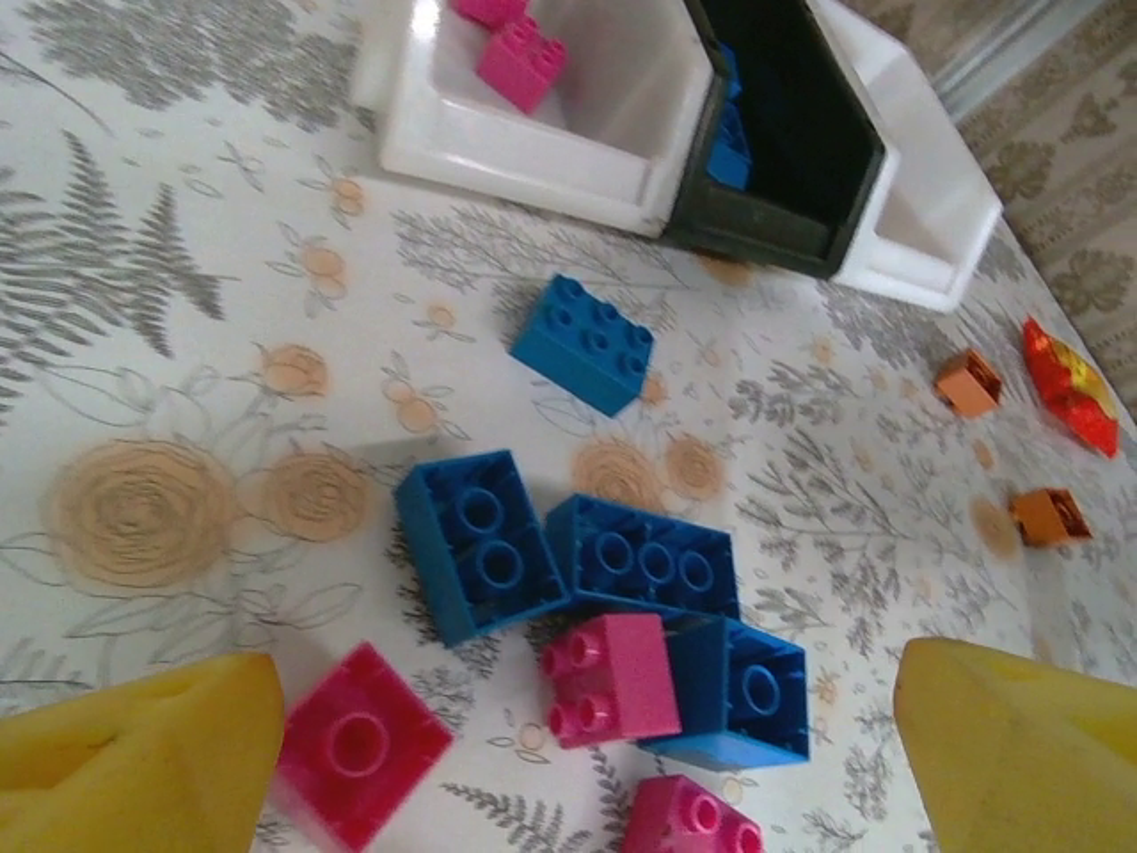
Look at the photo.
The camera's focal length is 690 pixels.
Looking from the bottom of the picture upward, is the blue lego at pixel (578, 342) seen later than the pink lego at pixel (610, 670)?

yes

With y pointing up, when moving the mouse from the pink lego at pixel (610, 670) to the blue lego at pixel (578, 342), is the vertical offset negative or positive?

positive

